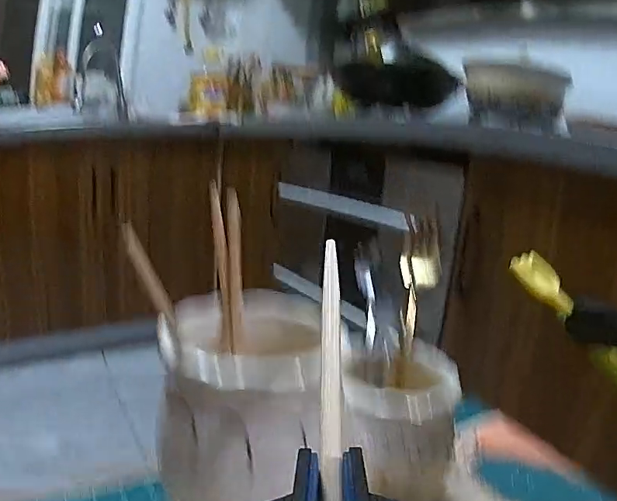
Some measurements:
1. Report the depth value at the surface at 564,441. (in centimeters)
I'd say 57.3 cm.
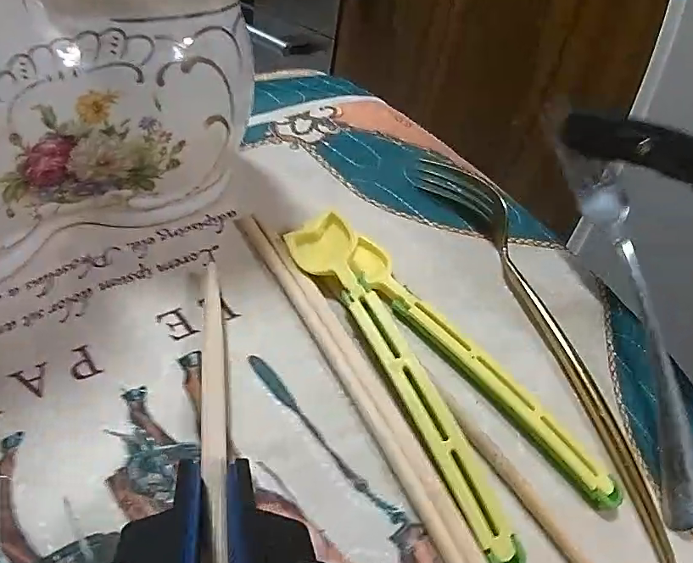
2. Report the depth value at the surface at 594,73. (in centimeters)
I'd say 43.8 cm.
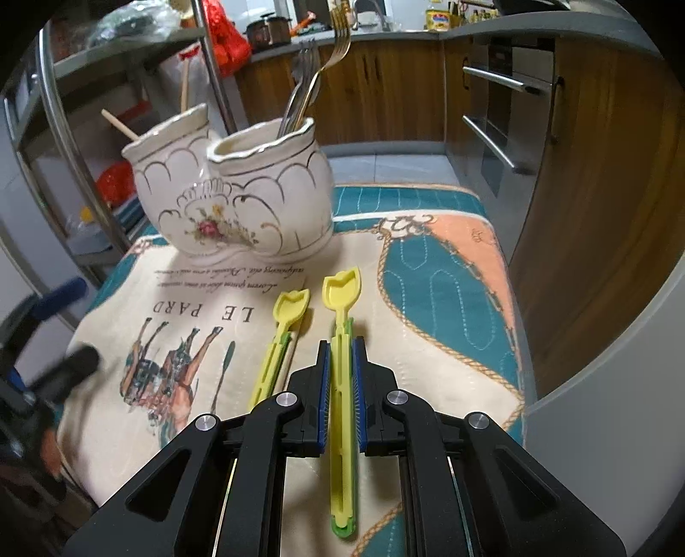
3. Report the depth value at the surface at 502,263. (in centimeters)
I'd say 18.4 cm.
